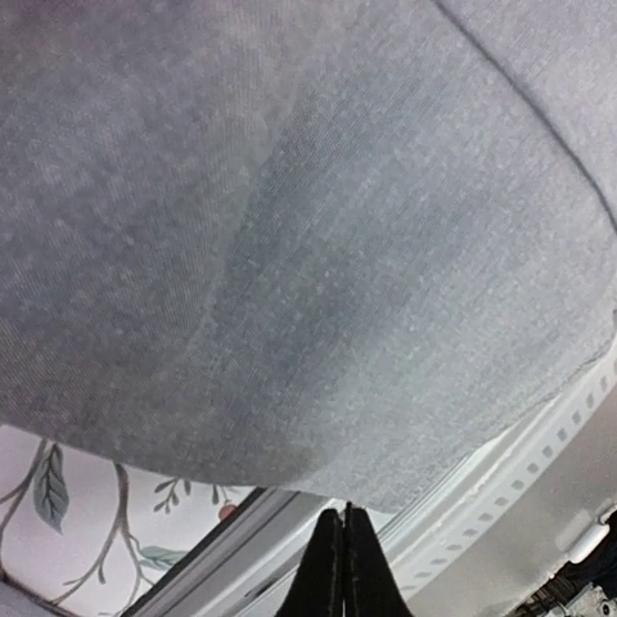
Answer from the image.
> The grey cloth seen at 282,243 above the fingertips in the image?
Yes.
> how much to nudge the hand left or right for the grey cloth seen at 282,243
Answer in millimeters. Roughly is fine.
About 11 millimetres left, I think.
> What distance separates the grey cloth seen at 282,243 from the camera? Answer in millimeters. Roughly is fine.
Looks like 77 millimetres.
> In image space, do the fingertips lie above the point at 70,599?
Yes.
